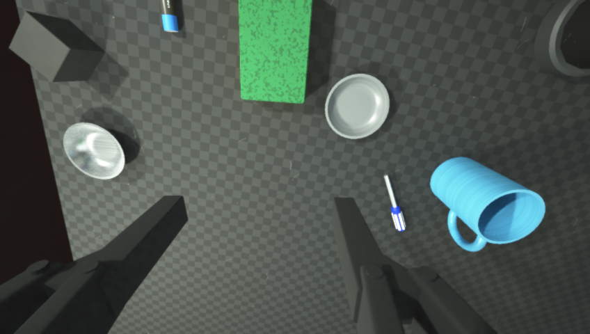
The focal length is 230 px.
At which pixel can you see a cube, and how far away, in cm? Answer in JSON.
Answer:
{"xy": [56, 48], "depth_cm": 23.4}

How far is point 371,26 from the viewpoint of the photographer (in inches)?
10.12

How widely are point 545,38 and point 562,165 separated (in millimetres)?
176

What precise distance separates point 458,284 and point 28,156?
3.399ft

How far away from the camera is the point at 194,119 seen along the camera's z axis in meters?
0.304

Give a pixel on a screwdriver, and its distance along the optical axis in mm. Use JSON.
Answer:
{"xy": [395, 208], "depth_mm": 333}

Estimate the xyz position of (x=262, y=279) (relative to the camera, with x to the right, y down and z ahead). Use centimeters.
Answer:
(-5.7, 19.9, 41.0)

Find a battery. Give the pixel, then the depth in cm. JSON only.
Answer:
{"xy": [169, 15], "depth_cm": 24.8}

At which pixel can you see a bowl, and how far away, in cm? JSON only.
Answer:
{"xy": [357, 106], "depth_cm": 28.6}

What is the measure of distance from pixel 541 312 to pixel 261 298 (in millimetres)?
507

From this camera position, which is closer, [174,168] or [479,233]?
[479,233]

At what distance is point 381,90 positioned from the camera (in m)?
0.271

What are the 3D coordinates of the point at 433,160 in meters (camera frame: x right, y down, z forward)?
(0.189, -0.009, 0.314)

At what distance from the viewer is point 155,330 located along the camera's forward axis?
0.474 meters

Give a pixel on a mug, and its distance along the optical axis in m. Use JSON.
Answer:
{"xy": [476, 193], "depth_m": 0.248}

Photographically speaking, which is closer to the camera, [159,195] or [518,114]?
[518,114]

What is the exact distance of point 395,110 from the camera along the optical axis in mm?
291

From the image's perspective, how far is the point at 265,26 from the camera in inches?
9.20

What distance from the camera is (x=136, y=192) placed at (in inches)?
13.76

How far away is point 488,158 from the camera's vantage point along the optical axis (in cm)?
31.1

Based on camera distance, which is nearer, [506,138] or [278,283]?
[506,138]

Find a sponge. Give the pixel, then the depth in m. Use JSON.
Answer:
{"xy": [274, 49], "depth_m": 0.241}

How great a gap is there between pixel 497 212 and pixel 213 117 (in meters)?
0.373
